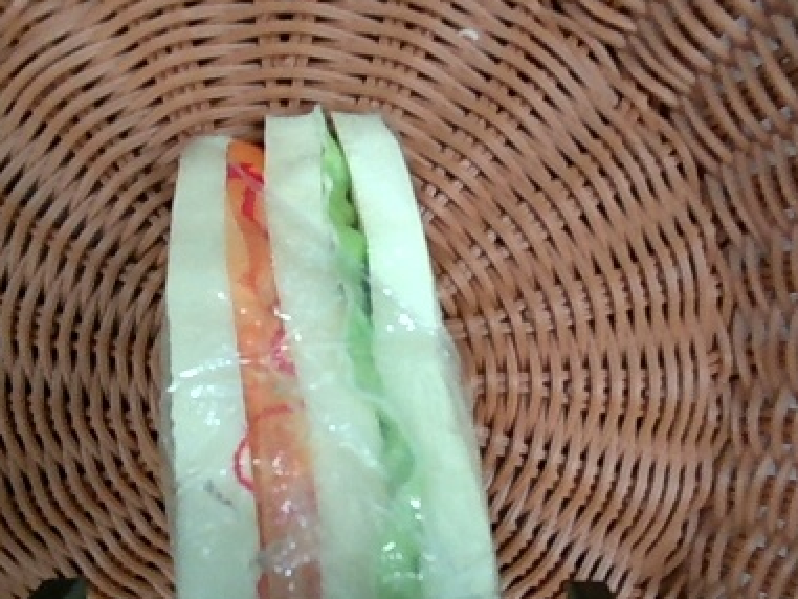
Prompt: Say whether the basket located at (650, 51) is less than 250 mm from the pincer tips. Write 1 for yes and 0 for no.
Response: 1

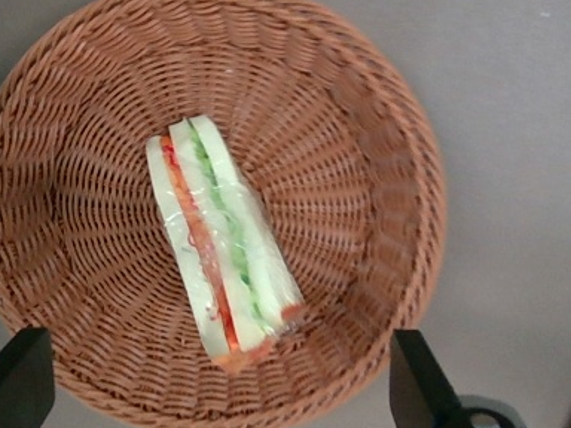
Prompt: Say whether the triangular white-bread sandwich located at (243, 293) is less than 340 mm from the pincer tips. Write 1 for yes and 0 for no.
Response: 1

